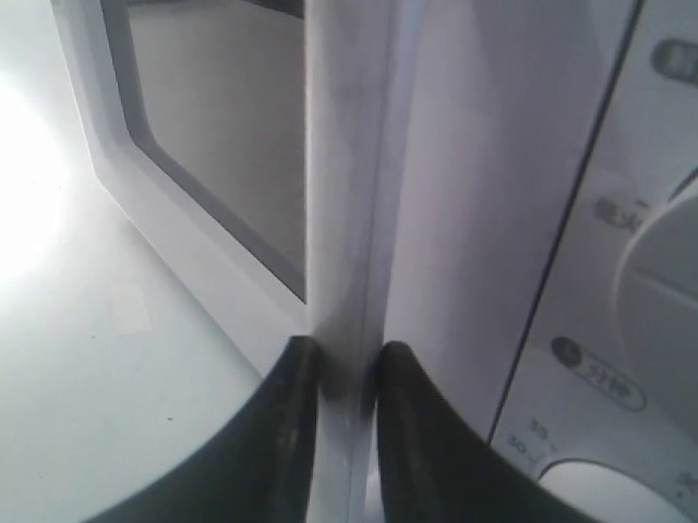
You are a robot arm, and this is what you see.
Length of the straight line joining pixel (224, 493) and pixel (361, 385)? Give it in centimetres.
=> 4.8 cm
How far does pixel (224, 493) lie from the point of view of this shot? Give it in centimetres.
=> 6.3 cm
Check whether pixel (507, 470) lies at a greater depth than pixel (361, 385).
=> no
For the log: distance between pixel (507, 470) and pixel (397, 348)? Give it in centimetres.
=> 4.2 cm
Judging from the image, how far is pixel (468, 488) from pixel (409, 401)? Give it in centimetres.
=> 2.4 cm
